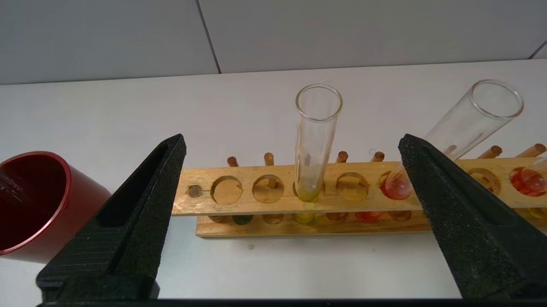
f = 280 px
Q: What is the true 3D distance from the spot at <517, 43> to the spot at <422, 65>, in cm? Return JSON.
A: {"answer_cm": 11}
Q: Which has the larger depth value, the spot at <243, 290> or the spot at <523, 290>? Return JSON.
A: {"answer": "spot at <243, 290>"}
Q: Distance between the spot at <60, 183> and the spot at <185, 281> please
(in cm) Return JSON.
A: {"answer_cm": 15}
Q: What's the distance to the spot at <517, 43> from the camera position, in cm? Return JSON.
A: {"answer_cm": 34}
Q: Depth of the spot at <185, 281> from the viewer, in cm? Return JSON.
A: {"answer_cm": 26}
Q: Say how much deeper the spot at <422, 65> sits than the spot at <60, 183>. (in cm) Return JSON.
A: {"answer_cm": 11}
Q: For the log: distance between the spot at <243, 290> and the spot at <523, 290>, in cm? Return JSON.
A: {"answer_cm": 23}
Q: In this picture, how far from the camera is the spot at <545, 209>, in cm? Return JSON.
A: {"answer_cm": 25}
